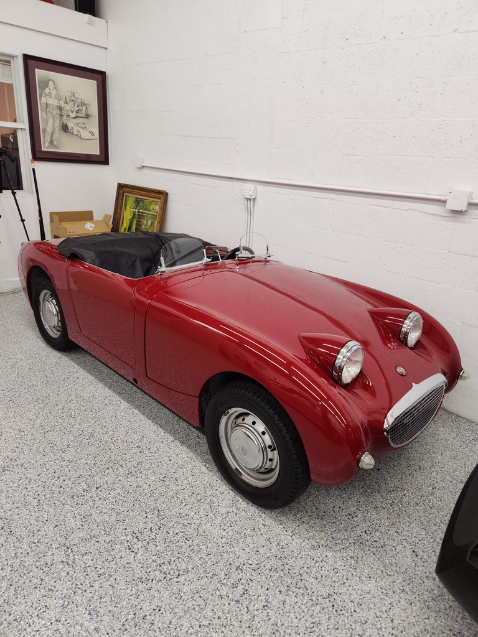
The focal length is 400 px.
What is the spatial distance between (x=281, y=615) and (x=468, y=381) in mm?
1819

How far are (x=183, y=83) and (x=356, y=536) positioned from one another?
370cm

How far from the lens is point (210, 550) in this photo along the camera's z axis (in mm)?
1506

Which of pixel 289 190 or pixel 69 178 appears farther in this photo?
pixel 69 178

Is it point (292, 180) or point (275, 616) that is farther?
point (292, 180)

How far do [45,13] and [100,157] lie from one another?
1.27m

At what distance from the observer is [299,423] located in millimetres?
1396

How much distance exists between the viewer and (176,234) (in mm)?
2834

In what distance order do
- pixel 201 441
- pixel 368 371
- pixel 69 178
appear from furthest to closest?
pixel 69 178, pixel 201 441, pixel 368 371

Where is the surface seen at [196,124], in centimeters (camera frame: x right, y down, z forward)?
(-38, -172, 357)

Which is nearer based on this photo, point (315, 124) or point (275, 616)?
point (275, 616)

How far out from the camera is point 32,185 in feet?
13.2

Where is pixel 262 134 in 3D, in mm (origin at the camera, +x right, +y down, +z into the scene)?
(179, -1414, 3090)

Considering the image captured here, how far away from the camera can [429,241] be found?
96.3 inches

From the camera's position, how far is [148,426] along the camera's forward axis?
7.14 feet

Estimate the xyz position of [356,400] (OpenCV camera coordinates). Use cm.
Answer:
(41, 29, 140)

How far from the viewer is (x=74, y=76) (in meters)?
3.98

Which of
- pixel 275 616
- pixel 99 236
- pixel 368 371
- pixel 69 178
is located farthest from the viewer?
pixel 69 178

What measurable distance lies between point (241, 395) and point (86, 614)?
85 cm

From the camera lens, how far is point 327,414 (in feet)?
4.36

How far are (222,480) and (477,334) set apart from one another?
5.62 ft

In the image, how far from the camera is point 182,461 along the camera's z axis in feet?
6.38

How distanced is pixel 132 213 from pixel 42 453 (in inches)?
115
